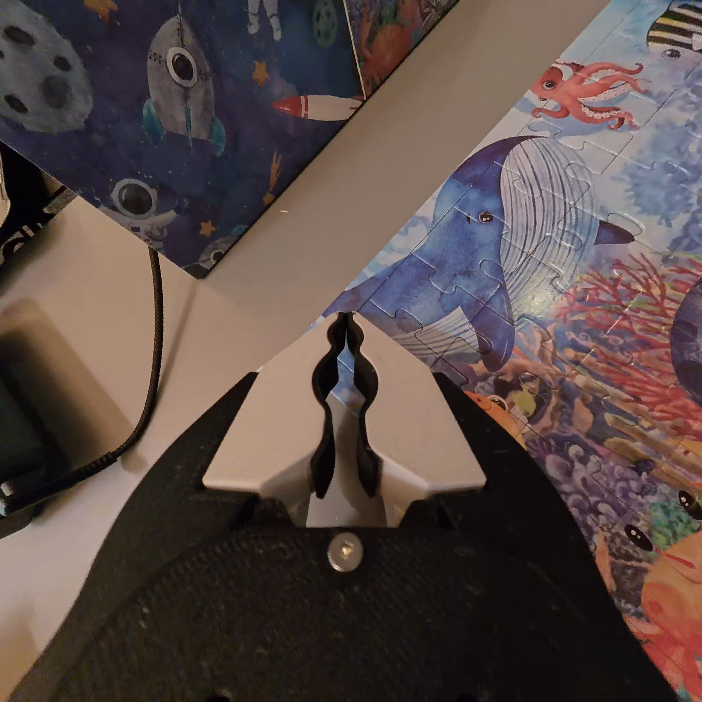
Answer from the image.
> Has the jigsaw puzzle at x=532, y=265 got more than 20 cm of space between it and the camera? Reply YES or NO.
NO
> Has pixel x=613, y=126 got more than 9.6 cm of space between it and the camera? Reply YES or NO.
YES
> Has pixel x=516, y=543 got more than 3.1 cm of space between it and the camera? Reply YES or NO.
YES
